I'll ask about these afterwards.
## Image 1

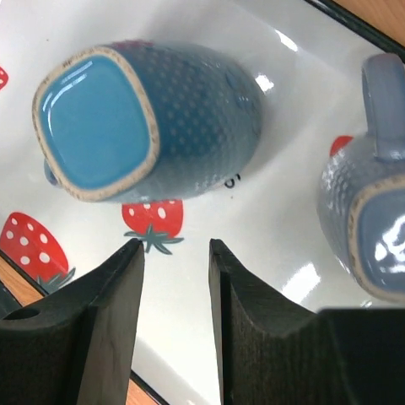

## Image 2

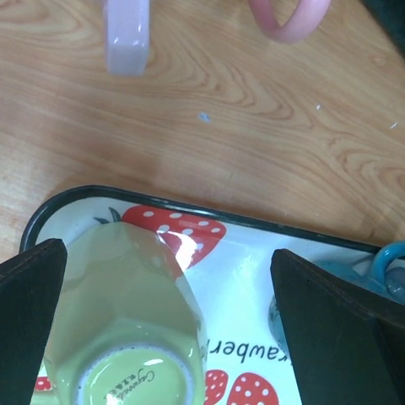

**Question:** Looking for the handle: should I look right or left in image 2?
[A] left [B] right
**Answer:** A

